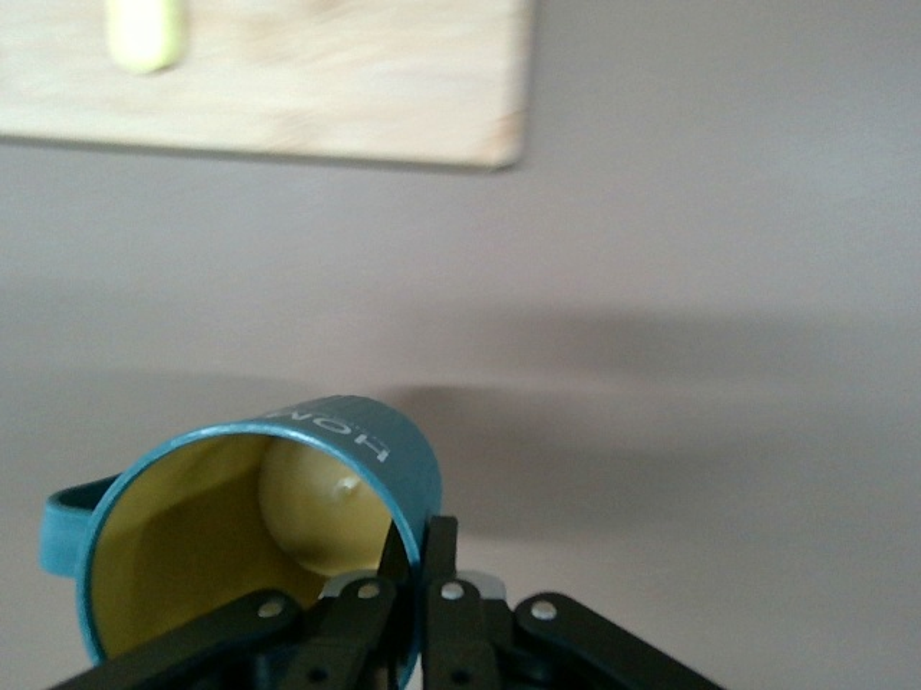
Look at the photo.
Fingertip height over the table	12.1 cm.
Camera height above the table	27.0 cm.
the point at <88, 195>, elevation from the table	0.0 cm.
